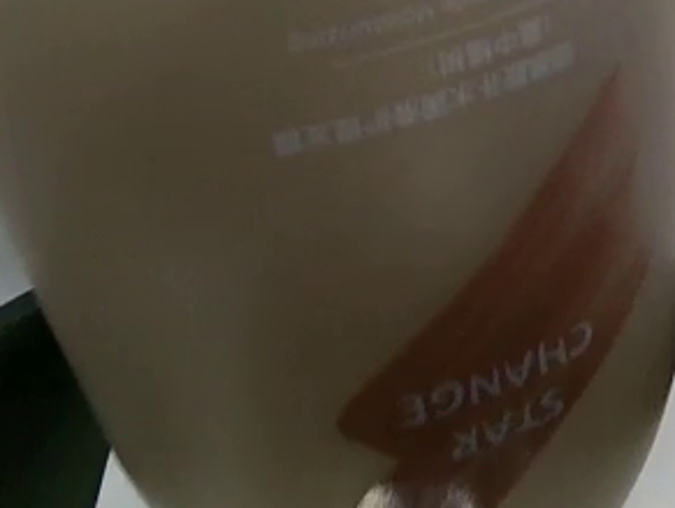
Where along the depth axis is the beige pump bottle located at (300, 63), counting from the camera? Approx. 7 centimetres
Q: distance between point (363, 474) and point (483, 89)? Approx. 4 centimetres
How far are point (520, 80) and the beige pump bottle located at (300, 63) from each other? Approx. 2 centimetres
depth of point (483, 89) Approx. 8 centimetres
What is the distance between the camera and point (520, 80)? Approx. 8 centimetres
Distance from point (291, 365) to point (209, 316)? Approx. 1 centimetre
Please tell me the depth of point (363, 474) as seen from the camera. Approx. 10 centimetres
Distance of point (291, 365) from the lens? Approx. 9 centimetres
